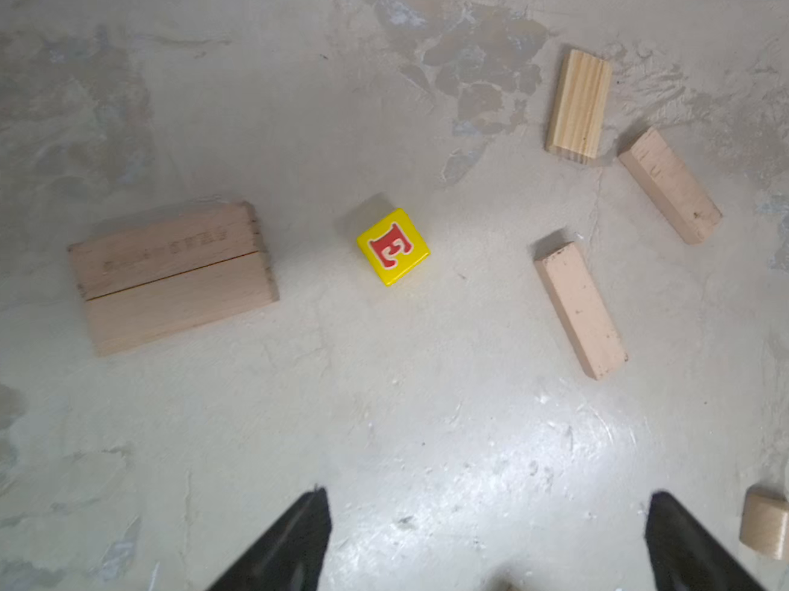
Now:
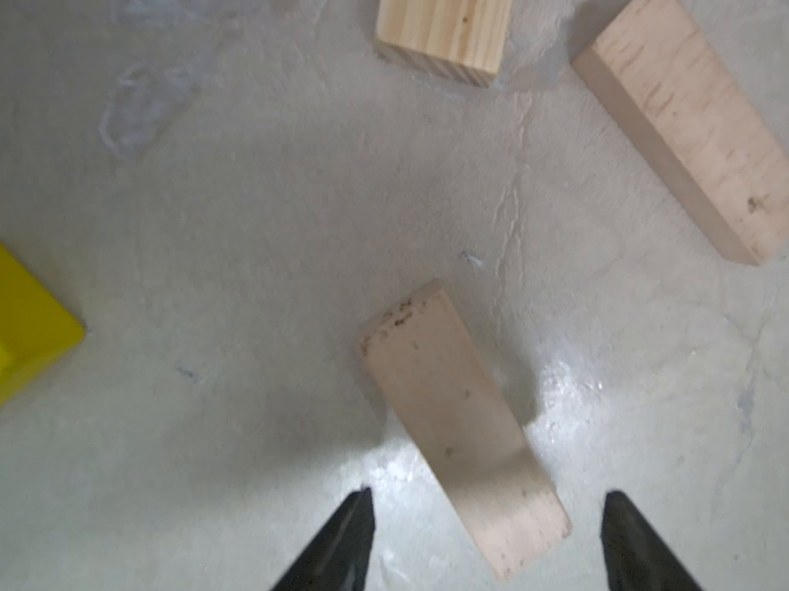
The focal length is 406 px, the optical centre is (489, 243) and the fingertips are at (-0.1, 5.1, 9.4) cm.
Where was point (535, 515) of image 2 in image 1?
[612, 348]
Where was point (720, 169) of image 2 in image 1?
[681, 199]
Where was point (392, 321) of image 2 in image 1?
[556, 251]
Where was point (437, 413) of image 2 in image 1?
[572, 294]
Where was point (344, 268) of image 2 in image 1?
[527, 235]
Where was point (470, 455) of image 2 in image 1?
[585, 314]
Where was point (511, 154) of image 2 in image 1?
[594, 192]
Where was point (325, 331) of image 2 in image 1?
[518, 263]
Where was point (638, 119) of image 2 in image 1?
[647, 179]
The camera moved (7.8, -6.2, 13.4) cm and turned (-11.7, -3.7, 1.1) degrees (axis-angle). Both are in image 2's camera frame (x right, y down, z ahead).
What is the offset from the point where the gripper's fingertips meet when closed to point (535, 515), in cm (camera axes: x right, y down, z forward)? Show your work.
Same point in image 1: (612, 348)
Lens distortion: small
Corrected for the turn = (612, 348) rotated by (11.7, 3.7, -1.1) degrees = (638, 262)
Parallax in y = 262 - 515 = -253 px
Pixels from centre = 262 - 243 = 19 px
Depth = (focal length × move down - pixels from centre × move ahead) / parallax = (406 × (-6.2) - 19 × 13.4) / (-253) = (-2517.2 - 254.6) / (-253) = -2771.8 / (-253) = 11.0 cm
Right of the camera ≈ 1.3 cm
Down from the camera ≈ 6.9 cm
From the fingertips = (right, down, depth) - fingertips = (1.3, 6.9, 11.0) - (-0.1, 5.1, 9.4) = (1.4, 1.8, 1.6) cm
If I closed now, would that point be between the fingertips? no
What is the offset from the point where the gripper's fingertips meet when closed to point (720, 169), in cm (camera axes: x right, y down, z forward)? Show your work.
Same point in image 1: (681, 199)
Lens distortion: small
Corrected for the turn = (681, 199) rotated by (11.7, 3.7, -1.1) degrees = (722, 104)
Parallax in y = 104 - 169 = -65 px
Pixels from centre = 104 - 243 = -139 px
Depth = (focal length × move down - pixels from centre × move ahead) / parallax = (406 × (-6.2) - (-139) × 13.4) / (-65) = (-2517.2 - (-1862.6)) / (-65) = -654.6 / (-65) = 10.1 cm
Right of the camera = (x - centre x) × depth / focal length = (720 - 489) × 10.1 / 406 = 5.7 cm
Down from the camera = (y - centre y) × depth / focal length = (169 - 243) × 10.1 / 406 = -1.8 cm
From the fingertips = (right, down, depth) - fingertips = (5.7, -1.8, 10.1) - (-0.1, 5.1, 9.4) = (5.8, -6.9, 0.7) cm
If I closed now, would that point be between the fingertips? no
